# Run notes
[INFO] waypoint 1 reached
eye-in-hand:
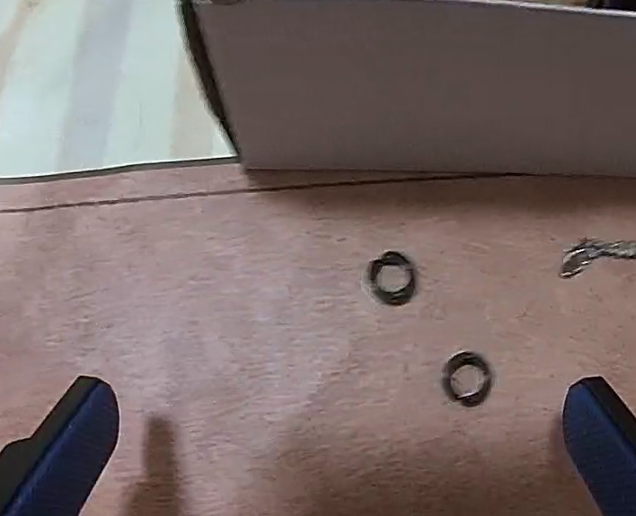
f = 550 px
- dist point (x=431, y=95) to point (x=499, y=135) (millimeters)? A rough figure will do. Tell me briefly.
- ~27 millimetres
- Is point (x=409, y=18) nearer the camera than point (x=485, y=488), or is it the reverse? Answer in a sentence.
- Pretty sure it's point (x=409, y=18).
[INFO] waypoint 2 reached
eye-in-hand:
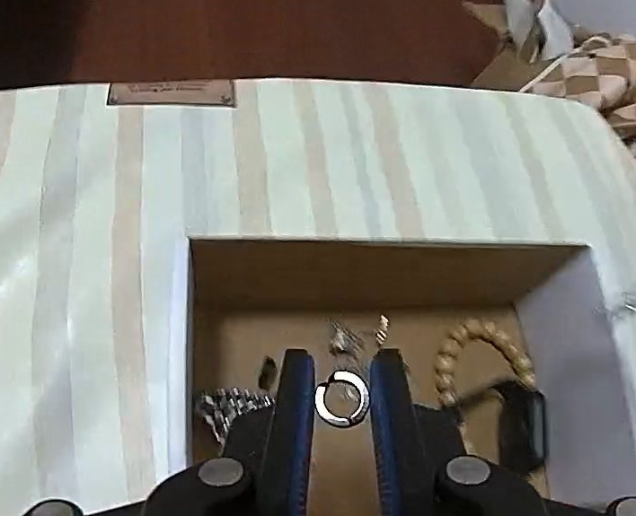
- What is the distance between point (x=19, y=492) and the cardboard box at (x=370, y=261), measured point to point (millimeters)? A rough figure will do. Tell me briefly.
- 179 millimetres or so.
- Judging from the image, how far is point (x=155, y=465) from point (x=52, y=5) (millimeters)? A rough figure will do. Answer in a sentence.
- It's about 967 millimetres.
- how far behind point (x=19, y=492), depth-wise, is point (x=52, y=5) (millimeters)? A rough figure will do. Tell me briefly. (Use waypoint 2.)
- Around 678 millimetres deeper.
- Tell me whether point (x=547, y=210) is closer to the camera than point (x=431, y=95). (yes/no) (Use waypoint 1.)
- No.
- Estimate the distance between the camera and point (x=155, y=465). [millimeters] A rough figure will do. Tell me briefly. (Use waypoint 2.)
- Approximately 215 millimetres.
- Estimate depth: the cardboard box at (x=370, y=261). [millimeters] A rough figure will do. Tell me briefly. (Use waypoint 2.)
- 215 millimetres from the camera.
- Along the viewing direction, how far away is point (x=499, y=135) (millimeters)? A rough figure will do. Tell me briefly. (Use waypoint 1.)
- Somewhere near 133 millimetres.
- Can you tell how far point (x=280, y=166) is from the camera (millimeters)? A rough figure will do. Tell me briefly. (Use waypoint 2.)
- 289 millimetres or so.
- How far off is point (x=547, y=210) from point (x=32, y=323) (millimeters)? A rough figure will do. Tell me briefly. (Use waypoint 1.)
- Just about 153 millimetres.
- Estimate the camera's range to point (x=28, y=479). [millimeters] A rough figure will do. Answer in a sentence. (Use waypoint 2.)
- It's 199 millimetres away.
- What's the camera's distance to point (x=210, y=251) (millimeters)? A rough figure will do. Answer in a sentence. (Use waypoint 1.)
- Its depth is about 149 millimetres.
